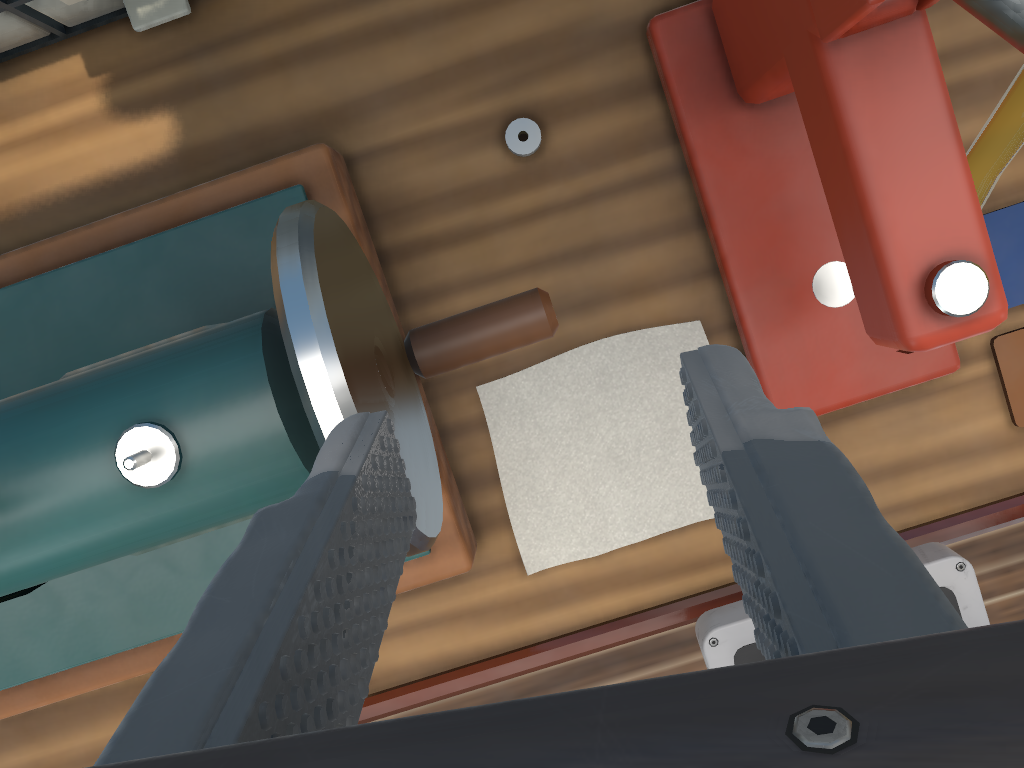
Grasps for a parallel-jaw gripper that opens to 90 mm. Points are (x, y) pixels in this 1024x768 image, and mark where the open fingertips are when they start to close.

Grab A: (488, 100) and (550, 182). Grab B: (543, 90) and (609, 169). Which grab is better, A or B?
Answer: A

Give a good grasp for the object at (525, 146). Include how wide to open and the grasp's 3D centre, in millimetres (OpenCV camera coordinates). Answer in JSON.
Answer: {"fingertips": [[490, 144], [556, 133]], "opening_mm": 42, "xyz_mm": [7, -152, 593]}

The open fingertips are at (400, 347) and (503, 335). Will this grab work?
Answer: No

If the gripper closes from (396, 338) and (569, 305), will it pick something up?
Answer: Yes

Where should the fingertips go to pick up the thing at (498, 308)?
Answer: [[468, 283], [499, 375]]

